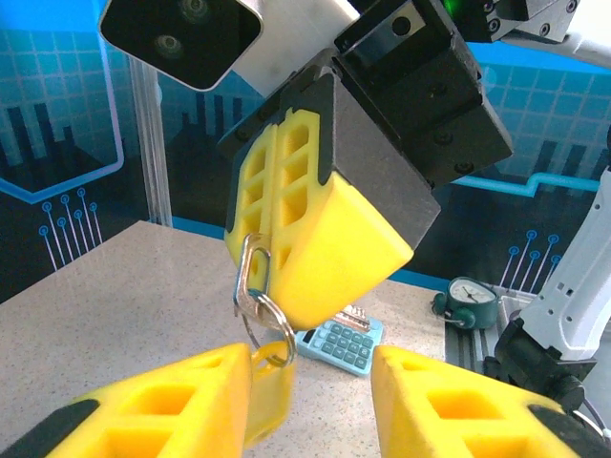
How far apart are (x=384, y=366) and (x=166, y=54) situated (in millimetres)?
119

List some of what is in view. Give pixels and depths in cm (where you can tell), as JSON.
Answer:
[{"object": "wire keyring", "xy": [273, 329]}, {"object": "light-blue calculator", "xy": [342, 339], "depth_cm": 56.1}, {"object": "small silvery key", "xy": [249, 277], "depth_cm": 10.3}, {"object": "small teal dial gauge", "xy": [468, 301], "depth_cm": 62.1}]

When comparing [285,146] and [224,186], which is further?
[224,186]

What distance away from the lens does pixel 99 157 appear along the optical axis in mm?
734

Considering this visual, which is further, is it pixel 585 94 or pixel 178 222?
pixel 178 222

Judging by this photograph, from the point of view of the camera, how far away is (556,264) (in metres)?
0.69

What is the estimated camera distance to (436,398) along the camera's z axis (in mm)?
69

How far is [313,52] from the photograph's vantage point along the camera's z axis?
142 mm

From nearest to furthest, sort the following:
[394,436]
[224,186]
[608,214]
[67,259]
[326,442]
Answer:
[394,436] < [608,214] < [326,442] < [67,259] < [224,186]

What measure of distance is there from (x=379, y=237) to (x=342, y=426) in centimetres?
43.4

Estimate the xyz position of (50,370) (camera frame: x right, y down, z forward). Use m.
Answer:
(-0.345, 0.192, 0.497)

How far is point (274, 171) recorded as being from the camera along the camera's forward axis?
114 mm

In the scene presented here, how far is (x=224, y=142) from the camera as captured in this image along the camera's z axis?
16.1 centimetres

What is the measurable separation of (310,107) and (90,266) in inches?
29.02

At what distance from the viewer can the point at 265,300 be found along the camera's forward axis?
9.4 centimetres

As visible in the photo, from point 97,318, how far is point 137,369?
13.9 cm

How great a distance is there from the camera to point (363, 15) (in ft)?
0.41

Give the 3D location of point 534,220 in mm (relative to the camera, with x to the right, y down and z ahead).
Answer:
(413, -14, 666)
